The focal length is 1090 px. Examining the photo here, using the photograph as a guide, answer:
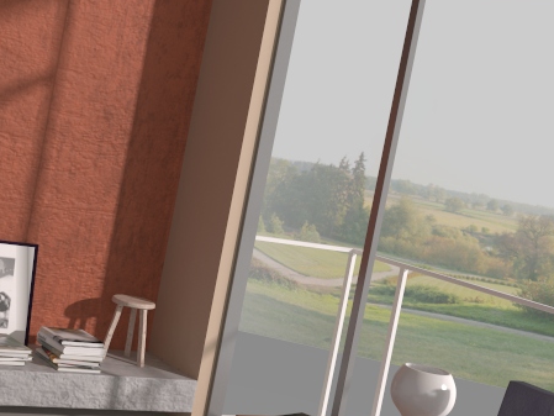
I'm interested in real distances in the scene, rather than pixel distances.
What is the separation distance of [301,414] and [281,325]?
1871 centimetres

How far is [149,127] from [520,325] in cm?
1751

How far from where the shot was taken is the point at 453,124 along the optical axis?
22446 mm

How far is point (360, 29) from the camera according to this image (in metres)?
22.5

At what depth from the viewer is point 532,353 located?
886 inches

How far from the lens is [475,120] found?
22.4m

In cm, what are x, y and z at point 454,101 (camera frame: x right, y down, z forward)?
(353, -213, 2242)

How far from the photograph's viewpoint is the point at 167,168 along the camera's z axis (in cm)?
621

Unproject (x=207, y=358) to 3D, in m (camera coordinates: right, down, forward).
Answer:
(-0.37, 0.81, 5.87)

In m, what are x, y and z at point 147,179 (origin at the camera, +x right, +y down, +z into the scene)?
(-0.73, -0.16, 6.15)

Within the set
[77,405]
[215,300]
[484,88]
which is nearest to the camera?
[77,405]

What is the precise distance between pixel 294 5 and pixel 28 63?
1434 millimetres

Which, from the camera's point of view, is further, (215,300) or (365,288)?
(215,300)

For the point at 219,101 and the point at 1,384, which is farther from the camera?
the point at 219,101

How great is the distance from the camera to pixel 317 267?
74.7ft

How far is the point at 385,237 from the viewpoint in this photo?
22.6 m

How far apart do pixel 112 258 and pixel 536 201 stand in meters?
17.4

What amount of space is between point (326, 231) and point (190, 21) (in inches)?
658

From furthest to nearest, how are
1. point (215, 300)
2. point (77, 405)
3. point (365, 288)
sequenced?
point (215, 300) → point (77, 405) → point (365, 288)

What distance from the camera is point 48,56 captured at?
5701 mm

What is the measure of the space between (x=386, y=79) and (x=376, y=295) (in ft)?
14.4

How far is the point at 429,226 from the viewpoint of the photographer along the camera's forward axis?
2256cm

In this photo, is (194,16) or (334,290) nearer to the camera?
(194,16)
